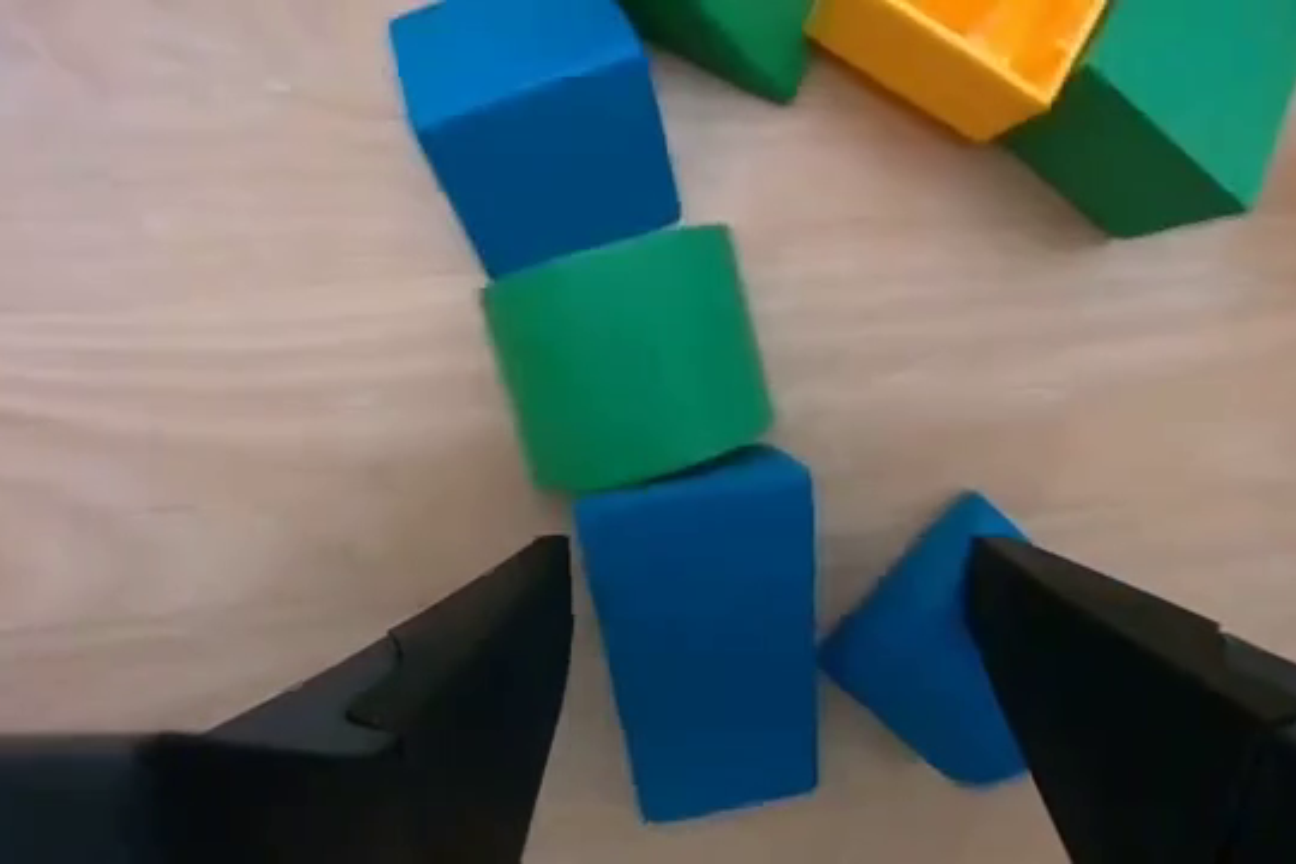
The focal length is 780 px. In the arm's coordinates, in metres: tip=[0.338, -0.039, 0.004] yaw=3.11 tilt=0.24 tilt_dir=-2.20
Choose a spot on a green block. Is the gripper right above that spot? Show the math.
Green block: at (627, 356)
Where the gripper would land: (764, 575)
Gap right in the image: about -0.019 m
Gap up in the image: about 0.031 m
Image right, in the arm's axes = (cos(yaw), sin(yaw)) = (cos(3.11), sin(3.11)) = (-1.000, 0.032)
Image up, in the arm's axes = (-sin(yaw), cos(yaw)) = (-0.032, -1.000)
Move = gap right * image right + gap up * image up = -0.019 * (-1.000, 0.032) + 0.031 * (-0.032, -1.000) = (0.018, -0.032) m
Goal = tip + move = (0.338, -0.039) + (0.018, -0.032) = (0.356, -0.071) m
Distance to move = sqrt(0.018^2 + (-0.032)^2) = 0.037 m
Lined up (within 0.02 m)? 0.037 >= 0.02, so no
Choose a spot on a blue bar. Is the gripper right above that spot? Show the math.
Blue bar: at (699, 630)
Where the gripper would land: (764, 575)
Gap right in the image: about -0.010 m
Gap up in the image: about -0.006 m
Image right, in the arm's axes = (cos(yaw), sin(yaw)) = (cos(3.11), sin(3.11)) = (-1.000, 0.032)
Image up, in the arm's axes = (-sin(yaw), cos(yaw)) = (-0.032, -1.000)
Move = gap right * image right + gap up * image up = -0.010 * (-1.000, 0.032) + (-0.006) * (-0.032, -1.000) = (0.010, 0.006) m
Goal = tip + move = (0.338, -0.039) + (0.010, 0.006) = (0.348, -0.033) m
Distance to move = sqrt(0.010^2 + 0.006^2) = 0.012 m
Lined up (within 0.02 m)? 0.012 < 0.02, so yes
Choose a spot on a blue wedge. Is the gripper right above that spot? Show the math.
Blue wedge: at (922, 668)
Where the gripper would land: (764, 575)
Gap right in the image: about 0.026 m
Gap up in the image: about -0.016 m
Image right, in the arm's axes = (cos(yaw), sin(yaw)) = (cos(3.11), sin(3.11)) = (-1.000, 0.032)
Image up, in the arm's axes = (-sin(yaw), cos(yaw)) = (-0.032, -1.000)
Move = gap right * image right + gap up * image up = 0.026 * (-1.000, 0.032) + (-0.016) * (-0.032, -1.000) = (-0.025, 0.017) m
Goal = tip + move = (0.338, -0.039) + (-0.025, 0.017) = (0.313, -0.022) m
Distance to move = sqrt((-0.025)^2 + 0.017^2) = 0.030 m
Lined up (within 0.02 m)? 0.030 >= 0.02, so no
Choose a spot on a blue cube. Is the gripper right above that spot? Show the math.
Blue cube: at (534, 121)
Where the gripper would land: (764, 575)
Gap right in the image: about -0.030 m
Gap up in the image: about 0.060 m
Image right, in the arm's axes = (cos(yaw), sin(yaw)) = (cos(3.11), sin(3.11)) = (-1.000, 0.032)
Image up, in the arm's axes = (-sin(yaw), cos(yaw)) = (-0.032, -1.000)
Move = gap right * image right + gap up * image up = -0.030 * (-1.000, 0.032) + 0.060 * (-0.032, -1.000) = (0.028, -0.061) m
Goal = tip + move = (0.338, -0.039) + (0.028, -0.061) = (0.366, -0.100) m
Distance to move = sqrt(0.028^2 + (-0.061)^2) = 0.067 m
Lined up (within 0.02 m)? 0.067 >= 0.02, so no
